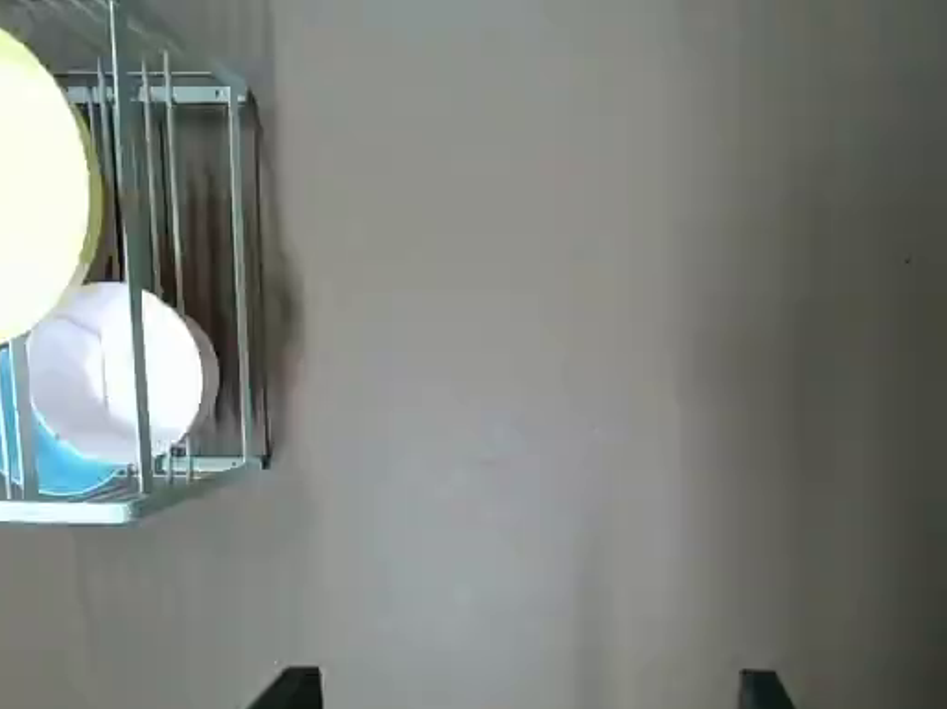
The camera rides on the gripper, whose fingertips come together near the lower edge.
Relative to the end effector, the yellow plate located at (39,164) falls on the left.
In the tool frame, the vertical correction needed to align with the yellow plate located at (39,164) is 17.9 centimetres up.
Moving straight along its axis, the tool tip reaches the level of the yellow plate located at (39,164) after 26.3 centimetres.
